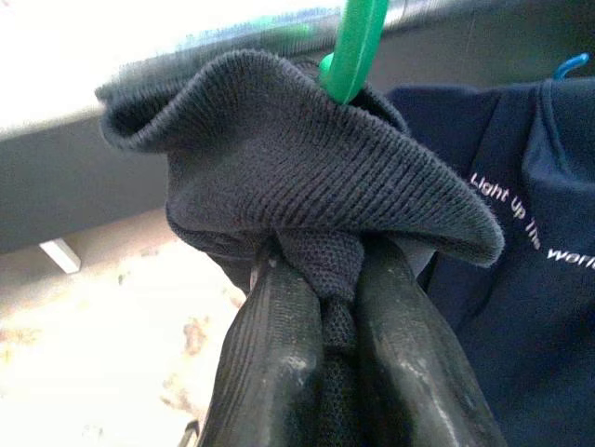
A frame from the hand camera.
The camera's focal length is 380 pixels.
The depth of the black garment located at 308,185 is 6.5 centimeters.
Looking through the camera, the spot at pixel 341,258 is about 6.7 centimeters away.
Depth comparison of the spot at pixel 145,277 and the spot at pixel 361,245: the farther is the spot at pixel 145,277.
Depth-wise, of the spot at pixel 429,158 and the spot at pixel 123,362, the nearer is the spot at pixel 429,158.
